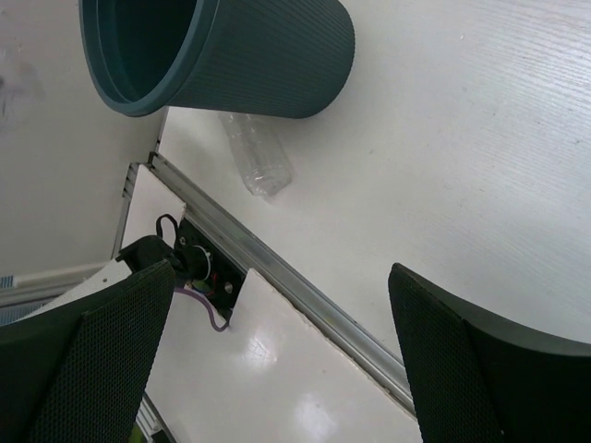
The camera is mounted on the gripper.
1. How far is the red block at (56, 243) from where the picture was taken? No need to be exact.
I don't see a red block.
2. Measure the point at (472, 195) to the point at (39, 399), straight line. No need to be exact.
The distance separating the point at (472, 195) and the point at (39, 399) is roughly 39 cm.
3. depth check: the point at (357, 62) vs the point at (166, 209), which is farther
Comparing the point at (357, 62) with the point at (166, 209), the object at greater depth is the point at (166, 209).
4. Which one is deeper in the image, the point at (208, 369) or the bin at (268, 55)?
Depth comparison of the bin at (268, 55) and the point at (208, 369): the farther is the point at (208, 369).
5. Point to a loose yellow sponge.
I can't tell, because I don't see any loose yellow sponge.
